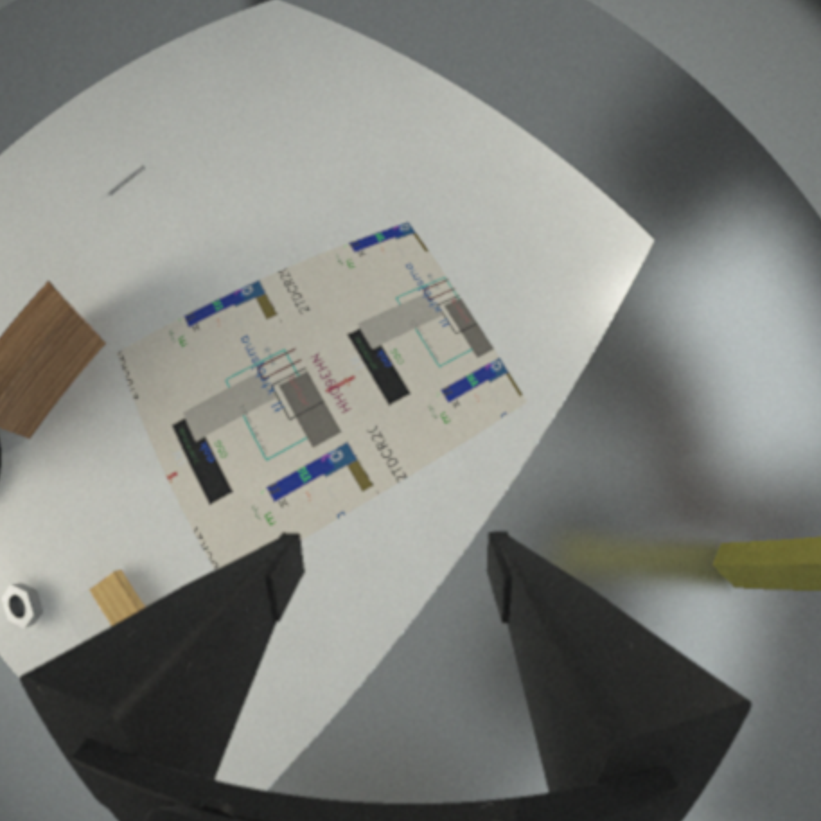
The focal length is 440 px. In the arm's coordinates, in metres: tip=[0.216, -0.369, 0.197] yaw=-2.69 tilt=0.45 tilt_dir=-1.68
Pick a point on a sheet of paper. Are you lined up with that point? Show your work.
Sheet of paper: at (315, 390)
Going straight down, the gripper lands at: (346, 534)
Error right in the image: about -0.027 m
Error up in the image: about 0.112 m
Image right, in the arm's axes = (cos(yaw), sin(yaw)) = (cos(-2.69), sin(-2.69)) = (-0.900, -0.436)
Image up, in the arm's axes = (-sin(yaw), cos(yaw)) = (0.436, -0.900)
Move = error right * image right + error up * image up = -0.027 * (-0.900, -0.436) + 0.112 * (0.436, -0.900) = (0.073, -0.089) m
Target = tip + move = (0.216, -0.369) + (0.073, -0.089) = (0.289, -0.458) m
Length of the move = sqrt(0.073^2 + (-0.089)^2) = 0.115 m
Lined up (within 0.02 m)? 0.115 >= 0.02, so no
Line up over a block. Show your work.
Block: at (115, 597)
Going straight down, the gripper lands at: (346, 534)
Error right in the image: about -0.180 m
Error up in the image: about -0.057 m
Image right, in the arm's axes = (cos(yaw), sin(yaw)) = (cos(-2.69), sin(-2.69)) = (-0.900, -0.436)
Image up, in the arm's axes = (-sin(yaw), cos(yaw)) = (0.436, -0.900)
Move = error right * image right + error up * image up = -0.180 * (-0.900, -0.436) + (-0.057) * (0.436, -0.900) = (0.137, 0.130) m
Target = tip + move = (0.216, -0.369) + (0.137, 0.130) = (0.353, -0.239) m
Length of the move = sqrt(0.137^2 + 0.130^2) = 0.189 m
Lined up before the move (within 0.02 m)? 0.189 >= 0.02, so no
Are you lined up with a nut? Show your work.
Nut: at (17, 609)
Going straight down, the gripper lands at: (346, 534)
Error right in the image: about -0.289 m
Error up in the image: about -0.088 m
Image right, in the arm's axes = (cos(yaw), sin(yaw)) = (cos(-2.69), sin(-2.69)) = (-0.900, -0.436)
Image up, in the arm's axes = (-sin(yaw), cos(yaw)) = (0.436, -0.900)
Move = error right * image right + error up * image up = -0.289 * (-0.900, -0.436) + (-0.088) * (0.436, -0.900) = (0.222, 0.205) m
Target = tip + move = (0.216, -0.369) + (0.222, 0.205) = (0.438, -0.164) m
Length of the move = sqrt(0.222^2 + 0.205^2) = 0.302 m
Lined up (within 0.02 m)? 0.302 >= 0.02, so no
